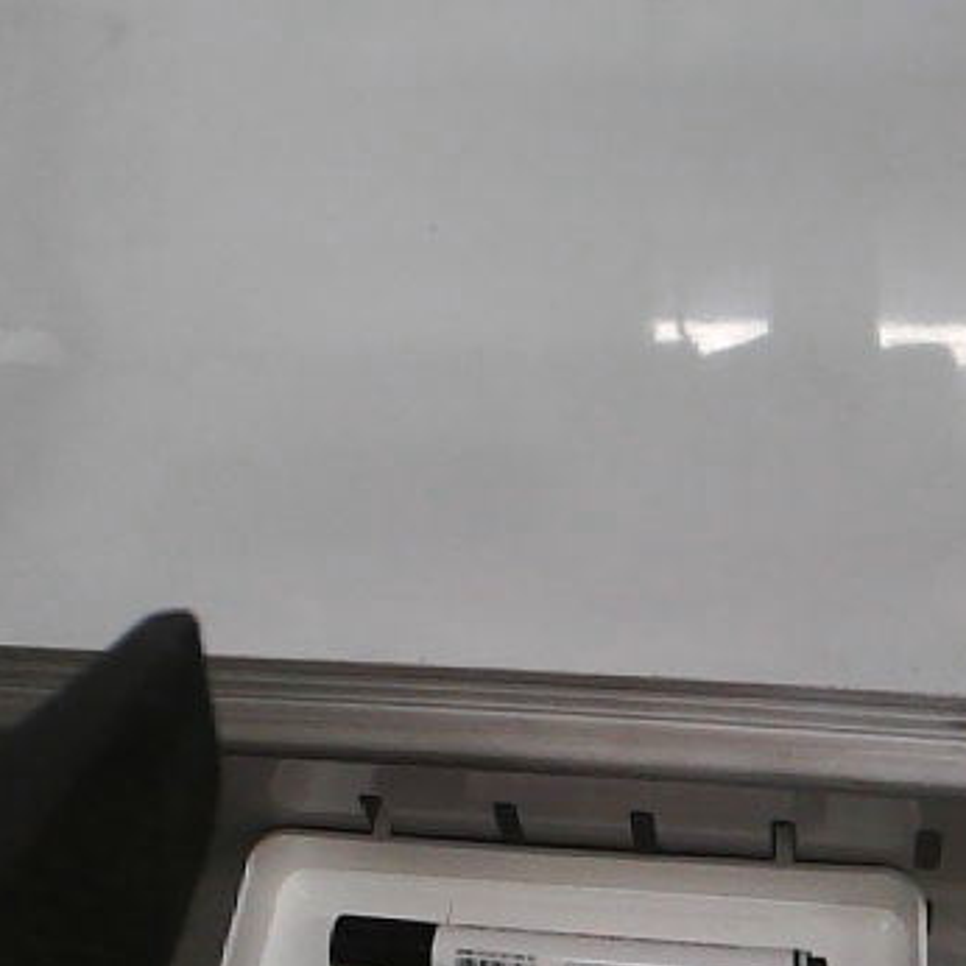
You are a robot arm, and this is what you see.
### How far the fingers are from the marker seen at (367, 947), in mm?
328 mm

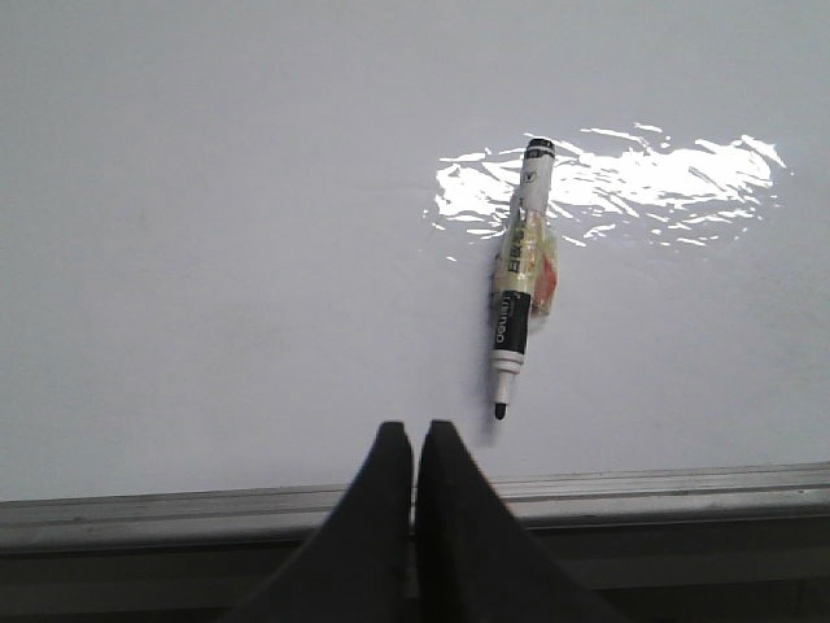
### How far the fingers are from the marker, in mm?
188 mm

